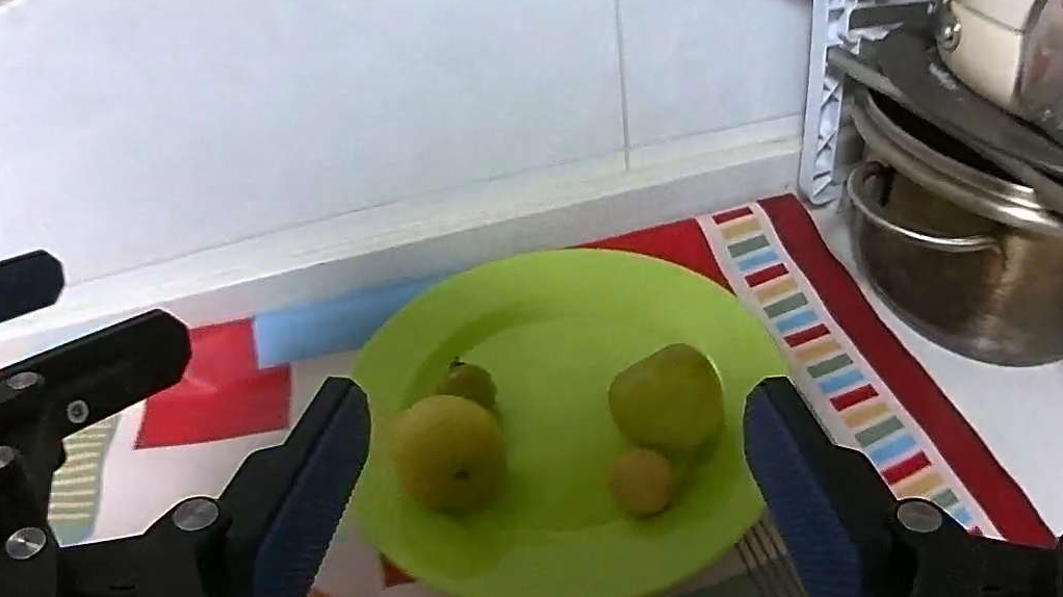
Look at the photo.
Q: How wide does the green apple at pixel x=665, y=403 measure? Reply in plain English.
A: Edge to edge, the green apple at pixel x=665, y=403 spans 48 millimetres.
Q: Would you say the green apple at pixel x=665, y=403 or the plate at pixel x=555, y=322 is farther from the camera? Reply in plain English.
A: As for the green apple at pixel x=665, y=403 and the plate at pixel x=555, y=322, the farther away is the plate.
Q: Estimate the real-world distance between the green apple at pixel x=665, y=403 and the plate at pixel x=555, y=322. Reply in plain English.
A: The plate at pixel x=555, y=322 lies at a distance from the green apple at pixel x=665, y=403 of about 109 millimetres.
